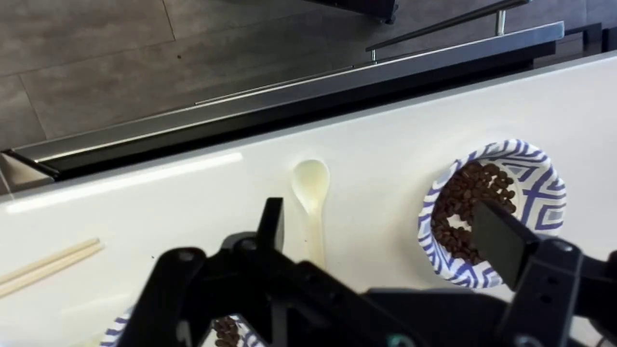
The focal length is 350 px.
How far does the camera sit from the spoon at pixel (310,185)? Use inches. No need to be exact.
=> I'd estimate 13 inches.
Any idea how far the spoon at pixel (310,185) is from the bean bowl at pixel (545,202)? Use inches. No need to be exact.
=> Roughly 9 inches in a straight line.
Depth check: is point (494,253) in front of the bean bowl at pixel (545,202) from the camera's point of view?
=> yes
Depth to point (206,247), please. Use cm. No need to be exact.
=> I'd say 34 centimeters.
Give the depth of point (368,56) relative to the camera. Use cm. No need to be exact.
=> Maybe 116 centimeters.
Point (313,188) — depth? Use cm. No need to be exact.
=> It's 34 centimeters away.
